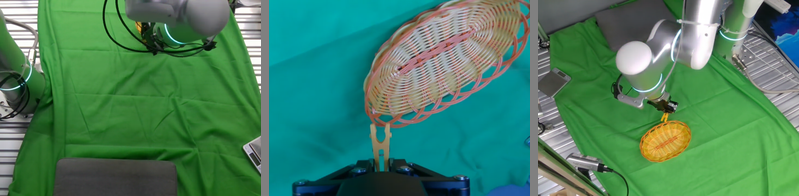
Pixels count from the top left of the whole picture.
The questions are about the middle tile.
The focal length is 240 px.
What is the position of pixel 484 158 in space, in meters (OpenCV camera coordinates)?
(0.219, 0.155, 0.651)

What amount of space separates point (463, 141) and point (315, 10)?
16.15 inches

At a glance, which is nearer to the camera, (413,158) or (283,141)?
(283,141)

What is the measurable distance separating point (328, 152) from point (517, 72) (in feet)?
1.099

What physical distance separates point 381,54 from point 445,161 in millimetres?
380

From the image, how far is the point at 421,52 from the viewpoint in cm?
28.6

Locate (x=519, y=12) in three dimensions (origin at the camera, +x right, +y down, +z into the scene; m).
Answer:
(0.133, -0.095, 0.283)

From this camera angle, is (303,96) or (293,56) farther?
(303,96)

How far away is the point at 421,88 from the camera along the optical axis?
0.321 meters

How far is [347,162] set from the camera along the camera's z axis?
0.376 metres

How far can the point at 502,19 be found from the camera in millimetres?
296

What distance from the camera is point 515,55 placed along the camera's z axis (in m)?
0.315

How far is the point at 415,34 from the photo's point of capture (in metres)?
0.263

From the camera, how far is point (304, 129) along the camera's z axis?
0.291 m

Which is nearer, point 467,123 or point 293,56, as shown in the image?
point 293,56

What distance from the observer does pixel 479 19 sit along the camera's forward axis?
0.957 ft

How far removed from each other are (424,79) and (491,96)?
0.189 m
